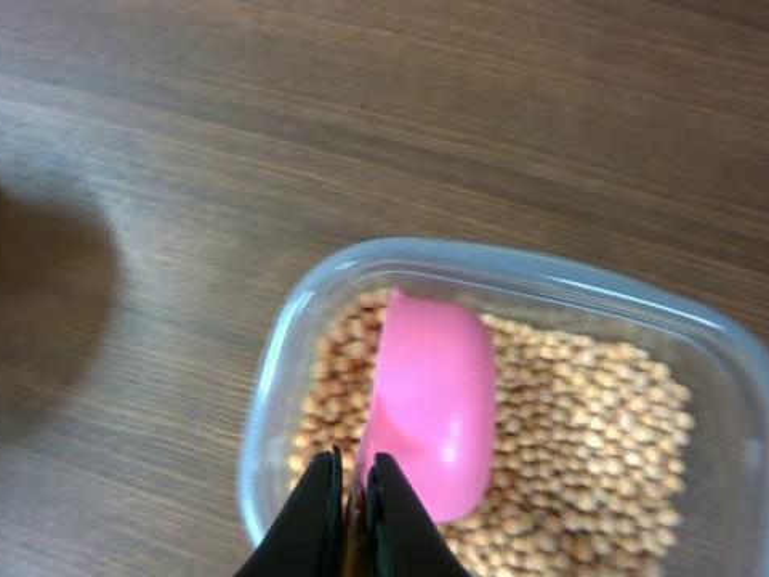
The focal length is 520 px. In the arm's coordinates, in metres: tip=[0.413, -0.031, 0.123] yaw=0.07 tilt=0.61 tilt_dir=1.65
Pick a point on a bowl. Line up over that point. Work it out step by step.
Bowl: at (739, 502)
Where the gripper would land: (356, 432)
Error right in the picture ≈ 0.118 m
Error up in the picture ≈ -0.017 m
Picture right, in the arm's axes = (cos(yaw), sin(yaw)) = (cos(0.07), sin(0.07)) = (0.998, 0.070)
Picture up, in the arm's axes = (-sin(yaw), cos(yaw)) = (-0.070, 0.998)
Move = error right * picture right + error up * picture up = 0.118 * (0.998, 0.070) + (-0.017) * (-0.070, 0.998) = (0.119, -0.009) m
Target = tip + move = (0.413, -0.031) + (0.119, -0.009) = (0.532, -0.040) m
Distance to move = sqrt(0.119^2 + (-0.009)^2) = 0.119 m
Lined up already (within 0.02 m)? 0.119 >= 0.02, so no
